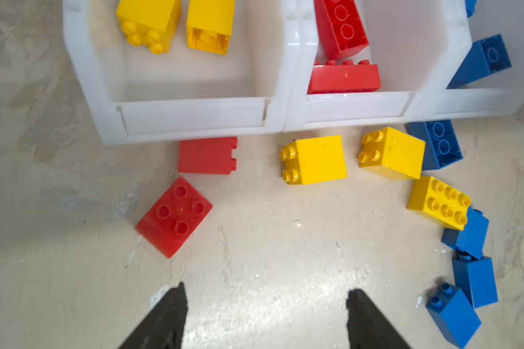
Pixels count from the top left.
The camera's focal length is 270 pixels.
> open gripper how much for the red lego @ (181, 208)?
Just about 31 mm.
